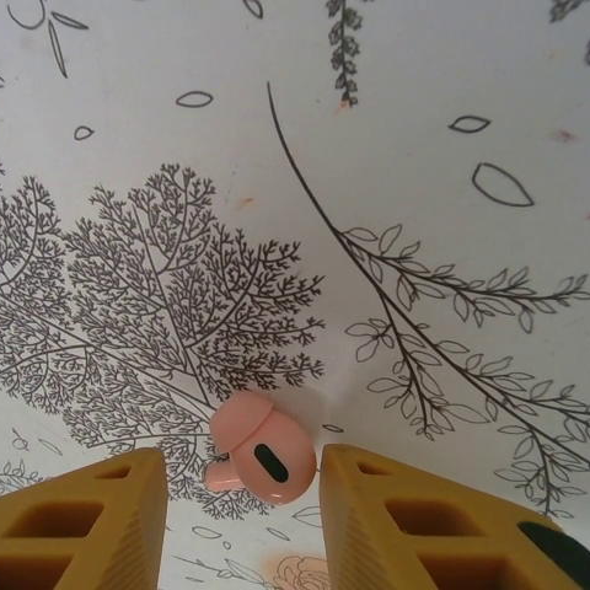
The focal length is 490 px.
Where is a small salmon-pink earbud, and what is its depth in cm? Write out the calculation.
Location: (271, 451)
Endpoints: (213, 437), (315, 459)
Apparent size = √((315 − 213)² + (459 − 437)²) = 104 px
Real size ≈ 2.0 cm
Distance from the camera = focal length × real size ÷ apparent size = 490 × 2.0 ÷ 104 = 9.4 cm
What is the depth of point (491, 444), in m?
0.08
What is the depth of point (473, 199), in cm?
6.4
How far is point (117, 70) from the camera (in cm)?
7.2
